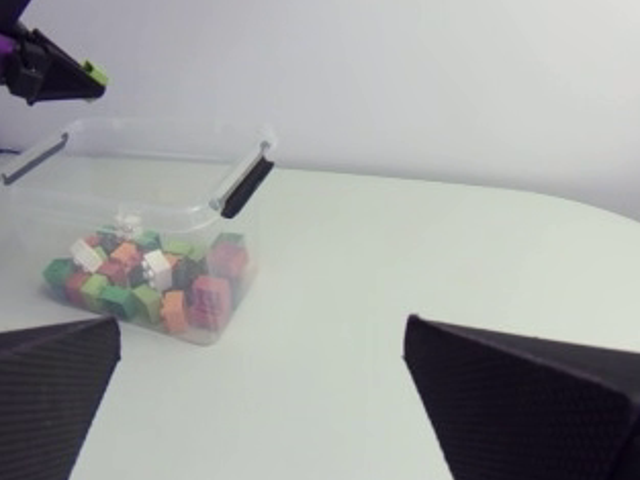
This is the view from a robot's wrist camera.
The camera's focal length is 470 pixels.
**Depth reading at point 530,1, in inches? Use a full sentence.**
From the viewpoint of this photo, point 530,1 is 21.8 inches away.

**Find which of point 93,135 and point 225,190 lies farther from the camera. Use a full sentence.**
In this photo, of point 93,135 and point 225,190, the more distant one is point 93,135.

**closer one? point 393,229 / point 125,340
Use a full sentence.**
When point 393,229 and point 125,340 are compared by distance to the camera, the closer is point 125,340.

